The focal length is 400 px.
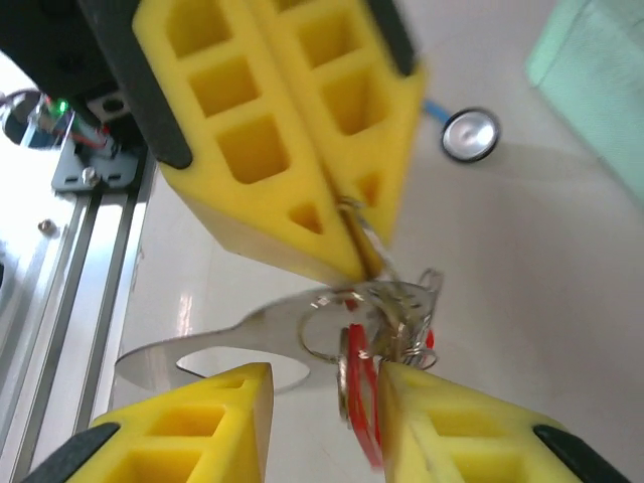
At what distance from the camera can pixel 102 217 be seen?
1.021 ft

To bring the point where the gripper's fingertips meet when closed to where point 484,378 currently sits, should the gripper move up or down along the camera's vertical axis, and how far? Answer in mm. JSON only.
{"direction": "down", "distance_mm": 51}

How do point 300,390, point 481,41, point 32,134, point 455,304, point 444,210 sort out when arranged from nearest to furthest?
point 300,390, point 455,304, point 444,210, point 32,134, point 481,41

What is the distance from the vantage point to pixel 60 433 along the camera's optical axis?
0.23 meters

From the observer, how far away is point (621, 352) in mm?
247

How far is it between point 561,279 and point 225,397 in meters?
0.27

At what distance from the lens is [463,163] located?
1.066ft

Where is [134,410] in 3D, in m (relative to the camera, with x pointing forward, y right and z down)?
(0.069, -0.033, 0.030)

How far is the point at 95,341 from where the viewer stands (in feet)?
0.86

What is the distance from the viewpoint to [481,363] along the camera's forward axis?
24.7 centimetres

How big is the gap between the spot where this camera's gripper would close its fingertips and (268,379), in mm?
15

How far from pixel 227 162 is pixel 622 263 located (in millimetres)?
312

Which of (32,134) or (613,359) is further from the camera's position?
(32,134)

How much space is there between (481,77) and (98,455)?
41.7 centimetres

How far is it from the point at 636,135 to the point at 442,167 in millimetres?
137

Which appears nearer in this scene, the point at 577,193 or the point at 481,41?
the point at 577,193

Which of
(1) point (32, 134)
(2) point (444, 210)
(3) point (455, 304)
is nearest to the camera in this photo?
(3) point (455, 304)

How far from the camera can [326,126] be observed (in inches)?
2.73

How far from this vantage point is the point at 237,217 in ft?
0.22

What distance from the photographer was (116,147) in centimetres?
33.5

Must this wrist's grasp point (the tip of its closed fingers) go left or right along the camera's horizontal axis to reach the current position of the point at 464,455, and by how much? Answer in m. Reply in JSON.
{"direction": "right", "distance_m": 0.020}

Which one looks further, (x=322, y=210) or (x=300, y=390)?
(x=300, y=390)

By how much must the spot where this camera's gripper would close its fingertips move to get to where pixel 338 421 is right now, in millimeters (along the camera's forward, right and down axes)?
(139, 10, 72)

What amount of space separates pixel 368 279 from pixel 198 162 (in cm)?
3.7

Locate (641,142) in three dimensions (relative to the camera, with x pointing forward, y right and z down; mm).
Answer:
(282, 232, -71)

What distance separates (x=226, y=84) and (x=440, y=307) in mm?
230

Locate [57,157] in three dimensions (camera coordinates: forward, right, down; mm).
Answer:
(342, -229, -74)
